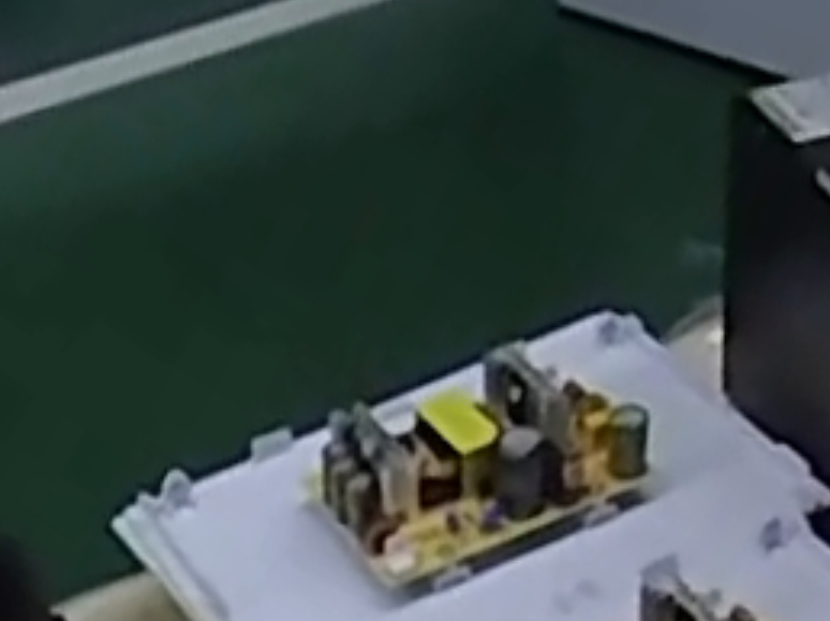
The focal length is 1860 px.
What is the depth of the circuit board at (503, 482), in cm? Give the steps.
Endpoints: (335, 524), (639, 404)
True span ≈ 10.6 cm
Apparent span = sqrt((639 - 335)^2 + (524 - 404)^2) = 327 px
Distance from the camera = focal length * true span / apparent span = 1860 * 10.6 / 327 = 60.3 cm
